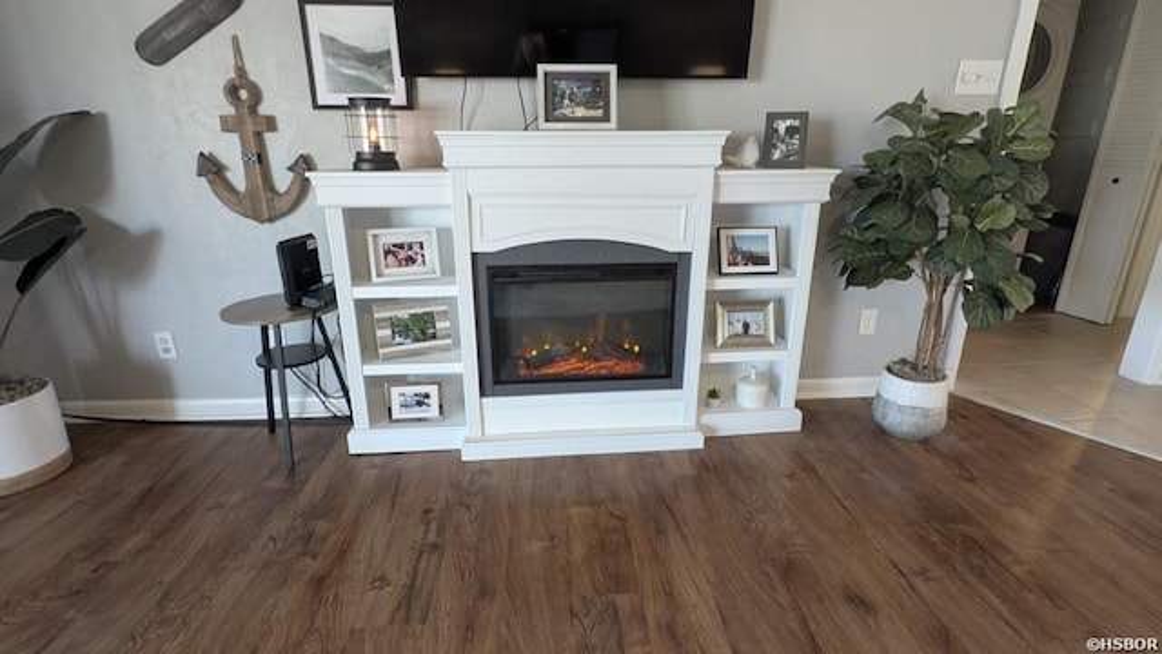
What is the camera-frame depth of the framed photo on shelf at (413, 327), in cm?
234.2
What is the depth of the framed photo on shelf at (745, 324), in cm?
250.8
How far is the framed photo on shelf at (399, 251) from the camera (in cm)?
225.2
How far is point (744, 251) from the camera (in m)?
2.395
